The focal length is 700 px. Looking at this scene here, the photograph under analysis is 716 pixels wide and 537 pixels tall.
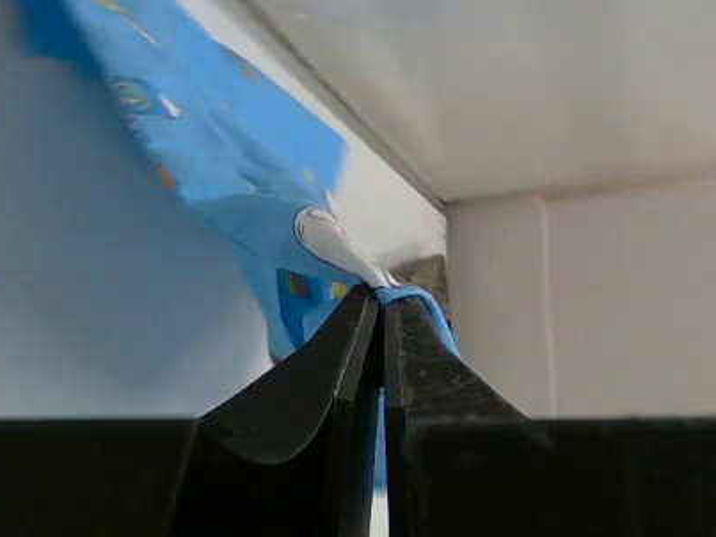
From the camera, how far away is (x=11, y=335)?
34.1cm

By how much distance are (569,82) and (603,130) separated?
5.68 inches

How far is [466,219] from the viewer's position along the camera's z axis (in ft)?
3.649

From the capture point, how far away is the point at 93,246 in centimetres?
39.2

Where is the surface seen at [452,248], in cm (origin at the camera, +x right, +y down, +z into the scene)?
(15.2, -3.4, 111.2)

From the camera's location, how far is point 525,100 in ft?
2.422

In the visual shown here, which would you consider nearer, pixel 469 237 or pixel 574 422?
pixel 574 422

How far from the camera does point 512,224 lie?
3.539 feet

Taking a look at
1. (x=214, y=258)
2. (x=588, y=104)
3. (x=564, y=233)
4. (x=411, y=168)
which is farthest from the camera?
(x=564, y=233)

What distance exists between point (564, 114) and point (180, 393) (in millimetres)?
534

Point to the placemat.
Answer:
[180,116]

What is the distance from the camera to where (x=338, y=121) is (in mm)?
707

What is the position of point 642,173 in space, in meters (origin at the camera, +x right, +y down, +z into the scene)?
(0.399, -0.133, 0.943)

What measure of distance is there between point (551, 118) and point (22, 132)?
59.1cm

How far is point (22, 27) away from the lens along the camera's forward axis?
35.3 centimetres

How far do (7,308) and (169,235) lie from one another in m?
0.128

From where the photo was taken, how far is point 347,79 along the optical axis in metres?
0.705

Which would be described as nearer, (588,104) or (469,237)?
(588,104)
